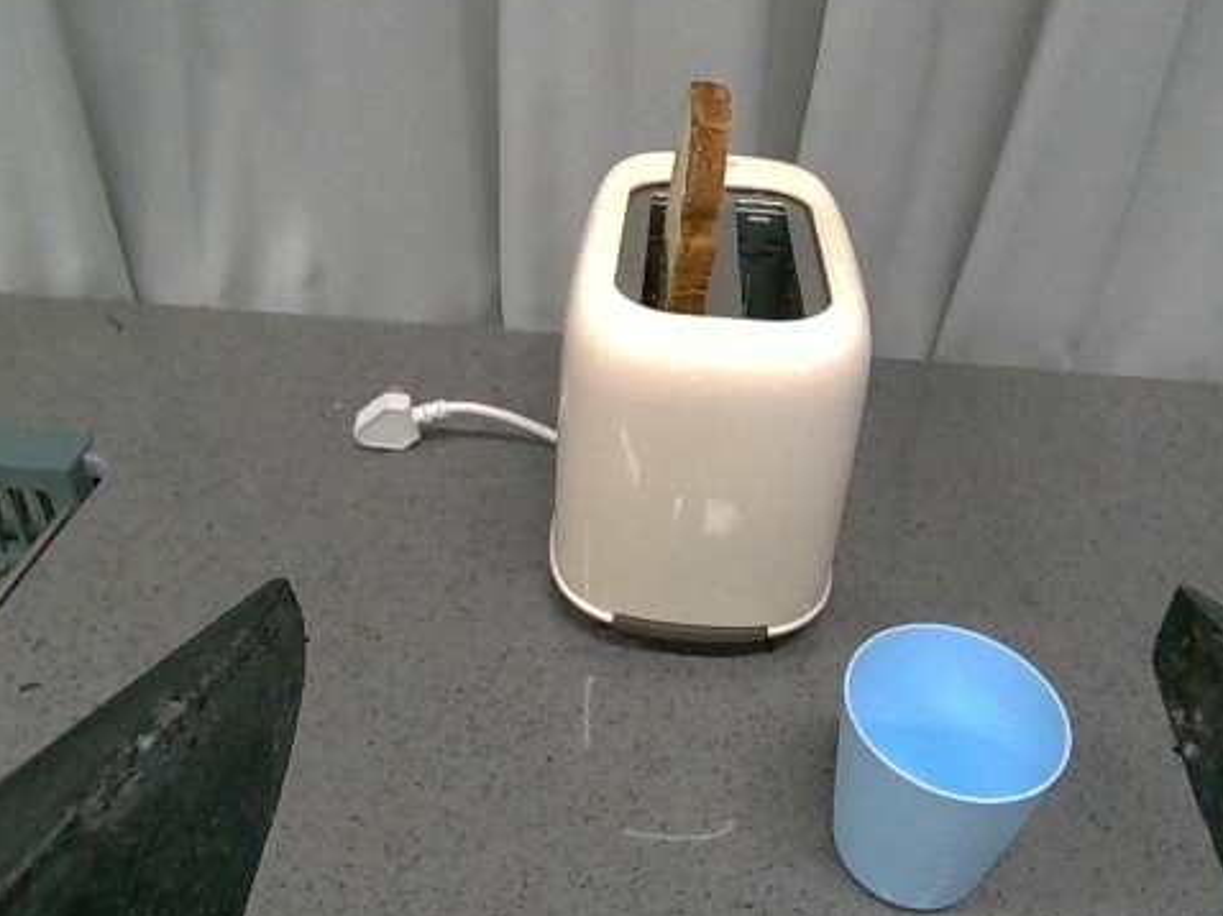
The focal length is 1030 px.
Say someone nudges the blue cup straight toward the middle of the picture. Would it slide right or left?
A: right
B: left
B: left
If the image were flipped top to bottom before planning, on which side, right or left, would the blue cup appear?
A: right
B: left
A: right
